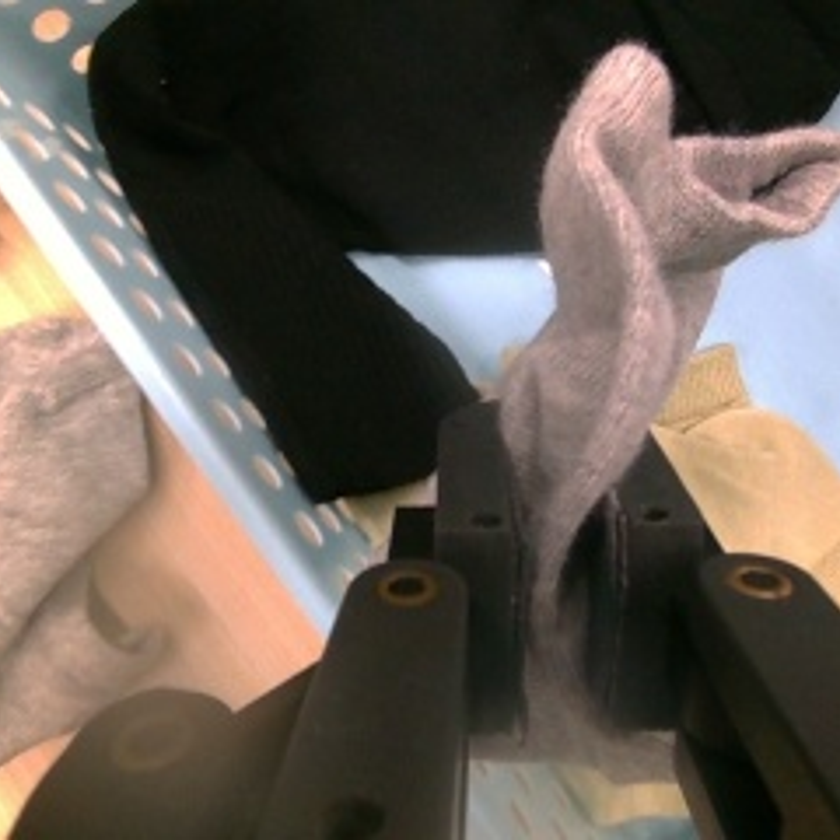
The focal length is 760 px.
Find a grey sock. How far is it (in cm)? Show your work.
Location: (40, 456)
Edge pixels: (16, 754), (69, 320)
Size in the image = √((69 - 16)² + (754 - 320)²) = 437 px
Real size ≈ 12.4 cm
Distance = focal length · real size / size in the image = 760 · 12.4 / 437 = 21.6 cm
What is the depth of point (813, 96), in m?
0.21
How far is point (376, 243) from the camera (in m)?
0.23
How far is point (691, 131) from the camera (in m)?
0.21
